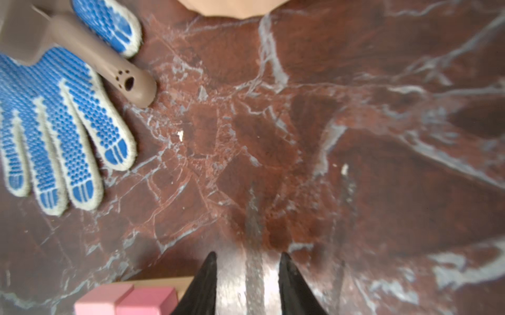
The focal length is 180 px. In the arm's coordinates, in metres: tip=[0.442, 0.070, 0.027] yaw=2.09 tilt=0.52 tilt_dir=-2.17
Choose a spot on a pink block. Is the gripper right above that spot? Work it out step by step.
Pink block: at (153, 300)
Where the gripper would land: (250, 245)
Gap right in the picture ~ -0.050 m
Gap up in the picture ~ -0.022 m
Picture right, in the arm's axes = (cos(yaw), sin(yaw)) = (cos(2.09), sin(2.09)) = (-0.496, 0.868)
Picture up, in the arm's axes = (-sin(yaw), cos(yaw)) = (-0.868, -0.496)
Move = gap right * picture right + gap up * picture up = -0.050 * (-0.496, 0.868) + (-0.022) * (-0.868, -0.496) = (0.044, -0.032) m
Target = tip + move = (0.442, 0.070) + (0.044, -0.032) = (0.486, 0.038) m
Distance to move = sqrt(0.044**2 + (-0.032)**2) = 0.054 m
Lined up (within 0.02 m)? 0.054 >= 0.02, so no
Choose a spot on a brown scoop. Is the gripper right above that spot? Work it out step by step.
Brown scoop: at (39, 24)
Where the gripper would land: (250, 245)
Gap right in the picture ~ -0.147 m
Gap up in the picture ~ 0.139 m
Picture right, in the arm's axes = (cos(yaw), sin(yaw)) = (cos(2.09), sin(2.09)) = (-0.496, 0.868)
Picture up, in the arm's axes = (-sin(yaw), cos(yaw)) = (-0.868, -0.496)
Move = gap right * picture right + gap up * picture up = -0.147 * (-0.496, 0.868) + 0.139 * (-0.868, -0.496) = (-0.048, -0.197) m
Target = tip + move = (0.442, 0.070) + (-0.048, -0.197) = (0.394, -0.127) m
Distance to move = sqrt((-0.048)**2 + (-0.197)**2) = 0.203 m
Lined up (within 0.02 m)? 0.203 >= 0.02, so no
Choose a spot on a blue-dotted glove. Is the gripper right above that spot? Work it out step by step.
Blue-dotted glove: at (55, 103)
Where the gripper would land: (250, 245)
Gap right in the picture ~ -0.147 m
Gap up in the picture ~ 0.090 m
Picture right, in the arm's axes = (cos(yaw), sin(yaw)) = (cos(2.09), sin(2.09)) = (-0.496, 0.868)
Picture up, in the arm's axes = (-sin(yaw), cos(yaw)) = (-0.868, -0.496)
Move = gap right * picture right + gap up * picture up = -0.147 * (-0.496, 0.868) + 0.090 * (-0.868, -0.496) = (-0.005, -0.172) m
Target = tip + move = (0.442, 0.070) + (-0.005, -0.172) = (0.437, -0.102) m
Distance to move = sqrt((-0.005)**2 + (-0.172)**2) = 0.172 m
Lined up (within 0.02 m)? 0.172 >= 0.02, so no
